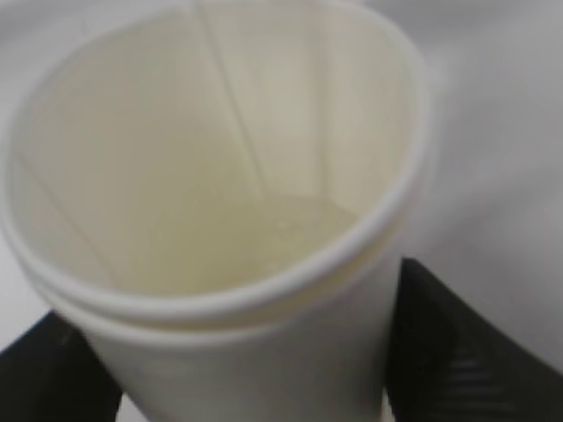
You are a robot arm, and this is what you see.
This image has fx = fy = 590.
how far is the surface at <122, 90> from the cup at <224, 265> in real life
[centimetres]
I'd say 6.1 centimetres.

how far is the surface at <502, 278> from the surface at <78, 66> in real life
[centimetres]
I'd say 13.5 centimetres.

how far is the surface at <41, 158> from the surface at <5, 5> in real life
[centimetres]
I'd say 39.4 centimetres.

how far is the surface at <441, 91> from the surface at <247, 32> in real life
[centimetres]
I'd say 14.5 centimetres.

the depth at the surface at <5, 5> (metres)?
Roughly 0.427 metres.

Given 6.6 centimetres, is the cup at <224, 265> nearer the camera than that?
No.

